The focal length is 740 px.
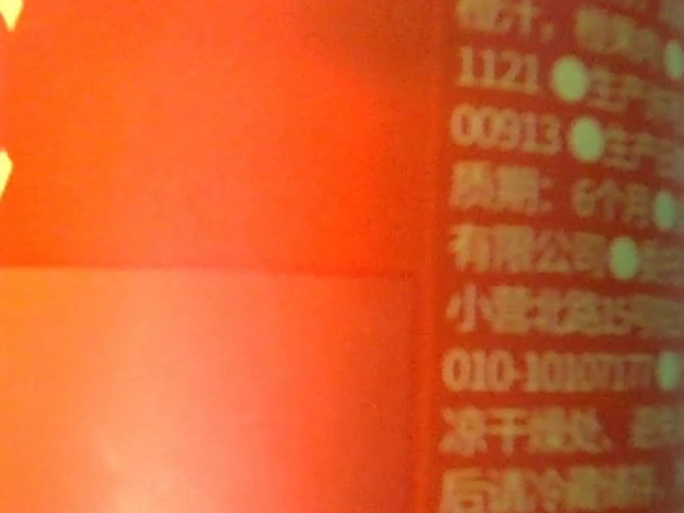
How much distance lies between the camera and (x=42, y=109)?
5.0 centimetres

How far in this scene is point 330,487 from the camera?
1.72 inches

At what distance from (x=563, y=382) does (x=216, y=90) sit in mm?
29

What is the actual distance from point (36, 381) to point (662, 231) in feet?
0.148

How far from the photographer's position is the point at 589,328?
0.049 meters

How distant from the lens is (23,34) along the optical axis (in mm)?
52

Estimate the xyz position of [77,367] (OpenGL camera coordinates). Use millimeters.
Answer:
(-17, -7, -47)

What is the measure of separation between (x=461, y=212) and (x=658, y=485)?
0.024 metres

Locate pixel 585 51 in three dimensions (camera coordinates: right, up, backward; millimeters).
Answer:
(16, 14, -51)

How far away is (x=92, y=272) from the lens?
47mm

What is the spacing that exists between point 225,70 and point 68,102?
12mm

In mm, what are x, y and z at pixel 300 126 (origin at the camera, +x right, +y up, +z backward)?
(-3, 8, -46)

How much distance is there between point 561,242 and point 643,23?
0.018 m

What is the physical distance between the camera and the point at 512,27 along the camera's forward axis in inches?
1.92

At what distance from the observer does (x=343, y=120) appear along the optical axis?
46 millimetres

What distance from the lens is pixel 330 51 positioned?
46mm

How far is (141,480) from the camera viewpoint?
4.4 cm
